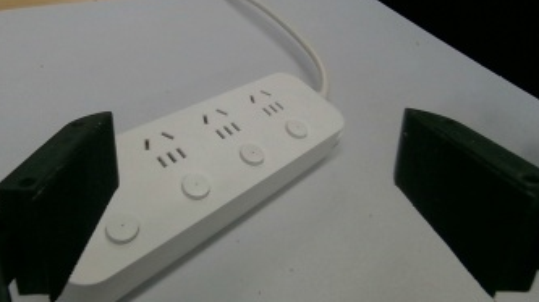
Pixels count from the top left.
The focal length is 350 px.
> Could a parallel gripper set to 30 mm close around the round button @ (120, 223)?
yes
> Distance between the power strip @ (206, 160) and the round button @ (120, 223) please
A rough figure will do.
~58 mm
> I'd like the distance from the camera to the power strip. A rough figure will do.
~195 mm
